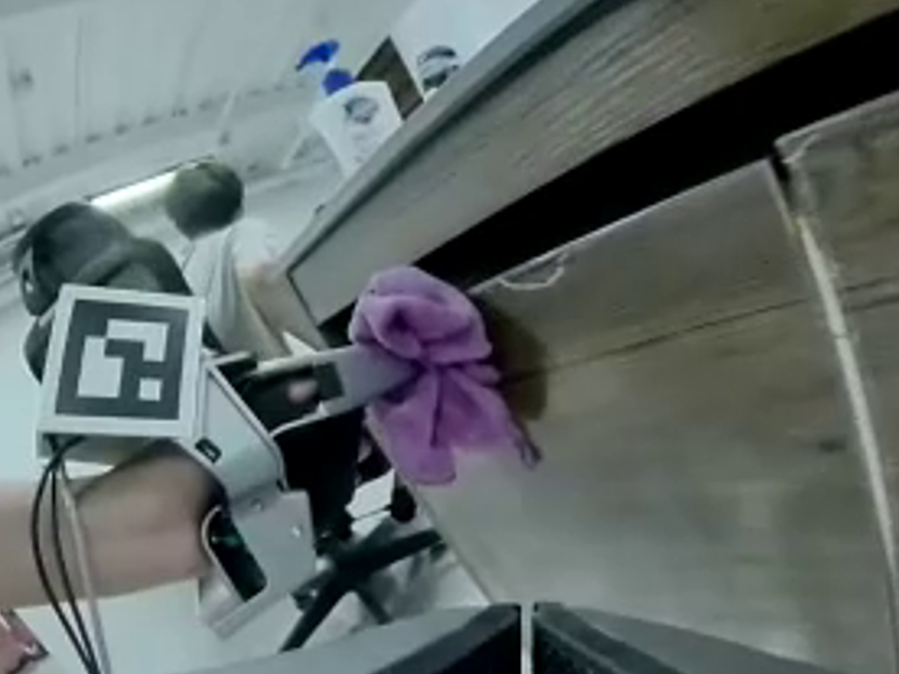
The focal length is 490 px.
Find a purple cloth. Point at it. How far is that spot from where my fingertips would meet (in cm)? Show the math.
Where the fingertips would meet: at (493, 597), depth ≈ 10.7 cm
Purple cloth: at (451, 411), depth ≈ 30.1 cm
Forward = object depth − fingertip depth = 30.1 − 10.7 = 19.4 cm
Right of the fingertips ≈ -3.8 cm
Down from the fingertips ≈ -2.5 cm
Distance = √(forward² + right² + down²) = √(19.4² + (-3.8)² + (-2.5)²) = 19.9 cm
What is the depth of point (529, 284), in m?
0.258
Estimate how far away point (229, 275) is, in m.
0.931
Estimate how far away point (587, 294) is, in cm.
24.1
